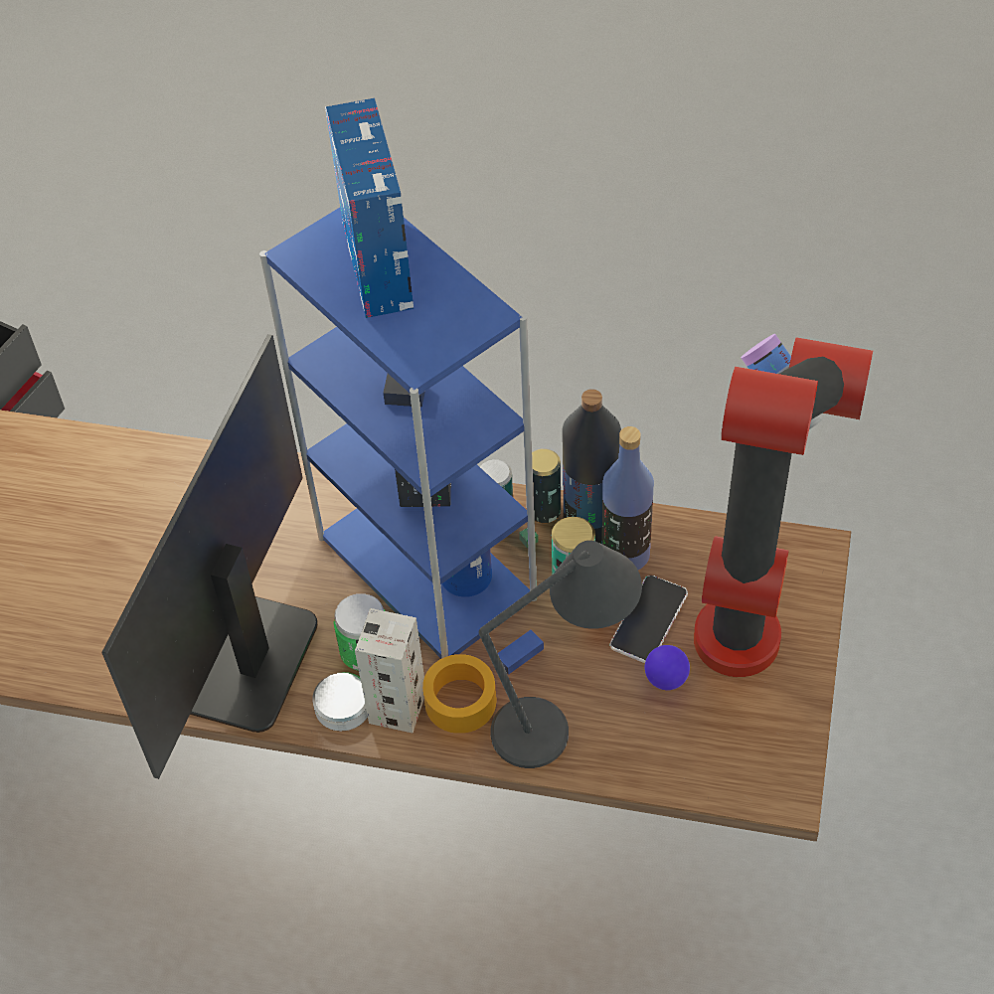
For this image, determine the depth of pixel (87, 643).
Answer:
about 275 centimetres
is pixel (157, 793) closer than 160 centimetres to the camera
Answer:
no
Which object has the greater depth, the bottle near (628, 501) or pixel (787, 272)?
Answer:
pixel (787, 272)
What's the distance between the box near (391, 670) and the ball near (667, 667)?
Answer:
about 41 centimetres
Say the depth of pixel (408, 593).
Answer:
about 276 centimetres
